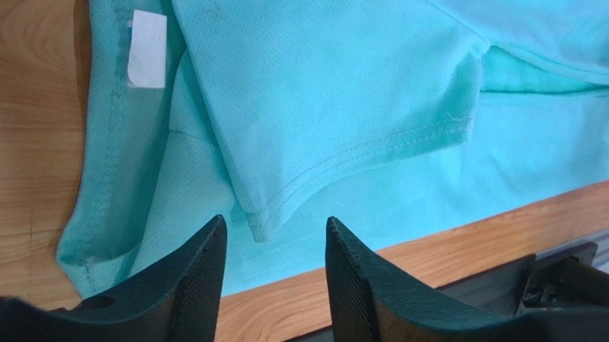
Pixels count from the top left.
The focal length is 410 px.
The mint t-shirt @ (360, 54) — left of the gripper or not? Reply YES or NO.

NO

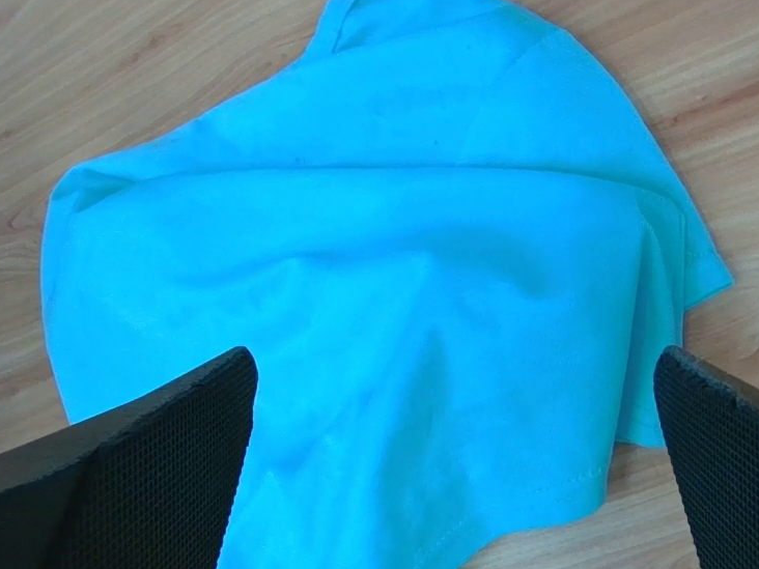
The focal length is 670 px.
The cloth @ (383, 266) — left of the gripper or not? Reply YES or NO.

YES

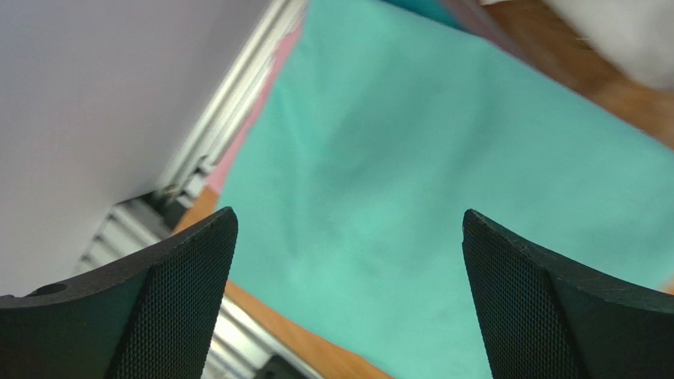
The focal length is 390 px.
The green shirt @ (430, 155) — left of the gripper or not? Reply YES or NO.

NO

